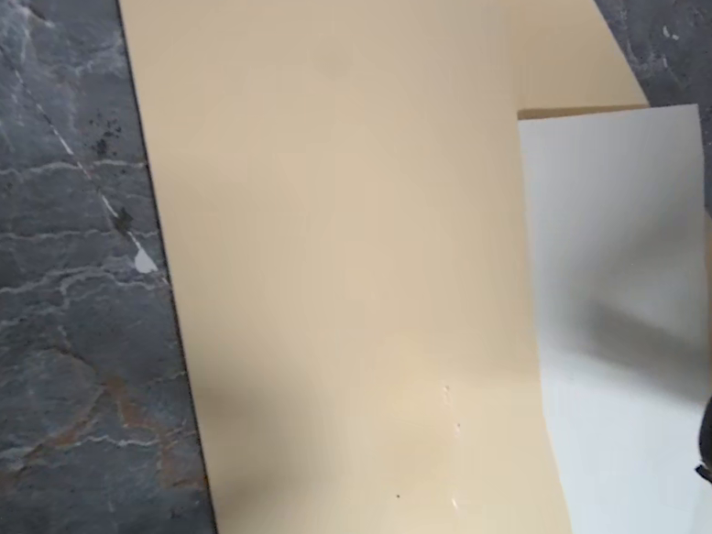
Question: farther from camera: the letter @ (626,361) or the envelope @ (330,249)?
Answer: the letter

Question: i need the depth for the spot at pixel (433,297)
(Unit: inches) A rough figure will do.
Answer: 6 inches

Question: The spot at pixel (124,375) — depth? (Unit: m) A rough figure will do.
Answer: 0.10 metres

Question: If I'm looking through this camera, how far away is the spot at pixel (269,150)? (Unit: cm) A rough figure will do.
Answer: 13 centimetres

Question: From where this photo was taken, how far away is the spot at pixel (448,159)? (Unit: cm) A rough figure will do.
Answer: 16 centimetres

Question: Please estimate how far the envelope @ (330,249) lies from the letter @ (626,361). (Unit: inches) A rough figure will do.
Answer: 4 inches

